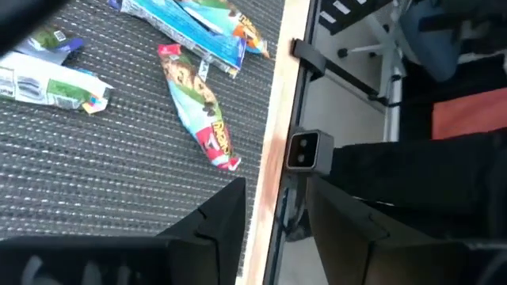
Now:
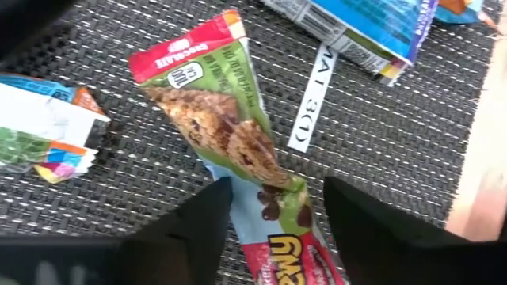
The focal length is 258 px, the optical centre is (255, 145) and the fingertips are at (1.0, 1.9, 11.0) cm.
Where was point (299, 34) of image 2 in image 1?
[192, 55]
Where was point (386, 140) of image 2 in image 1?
[234, 101]
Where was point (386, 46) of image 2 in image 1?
[227, 60]
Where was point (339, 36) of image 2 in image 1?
[208, 56]
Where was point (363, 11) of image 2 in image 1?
[215, 47]
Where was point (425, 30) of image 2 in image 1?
[243, 55]
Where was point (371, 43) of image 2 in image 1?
[221, 59]
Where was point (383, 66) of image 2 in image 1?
[228, 69]
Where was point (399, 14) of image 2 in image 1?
[229, 49]
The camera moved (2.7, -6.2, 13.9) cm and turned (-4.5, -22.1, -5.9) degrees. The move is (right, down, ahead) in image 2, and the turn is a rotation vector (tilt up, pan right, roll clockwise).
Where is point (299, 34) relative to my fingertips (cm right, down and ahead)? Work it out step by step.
In image 1: (192, 55)
Lens distortion: small
With the camera's turn undone = (192, 55) rotated by (4.5, 22.1, 5.9) degrees = (303, 32)
Disparity in x = 303 - 299 = 4 px, too small to triangulate
Depth by eye ≈ 11.1 cm
Right of the camera = (x - centre x) * depth / focal length = (299 - 255) * 11.1 / 258 = 1.9 cm
Down from the camera = (y - centre y) * depth / focal length = (34 - 145) * 11.1 / 258 = -4.8 cm
From the fingertips = (right, down, depth) - fingertips = (1.9, -4.8, 11.1) - (1.0, 1.9, 11.0) = (0.9, -6.7, 0.1) cm
Between the fingers? no
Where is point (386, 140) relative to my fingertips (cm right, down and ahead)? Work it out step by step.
In image 1: (234, 101)
Lens distortion: small
With the camera's turn undone = (234, 101) rotated by (4.5, 22.1, 5.9) degrees = (343, 80)
Disparity in y = 80 - 140 = -60 px
Pixels from centre = 80 - 145 = -65 px
Depth = (focal length * move down - pixels from centre * move ahead) / disparity = (258 * (-6.2) - (-65) * 13.9) / (-60) = (-1599.6 - (-903.5)) / (-60) = -696.1 / (-60) = 11.6 cm
Right of the camera = (x - centre x) * depth / focal length = (386 - 255) * 11.6 / 258 = 5.9 cm
Down from the camera = (y - centre y) * depth / focal length = (140 - 145) * 11.6 / 258 = -0.2 cm
From the fingertips = (right, down, depth) - fingertips = (5.9, -0.2, 11.6) - (1.0, 1.9, 11.0) = (4.9, -2.1, 0.6) cm
Between the fingers? maybe
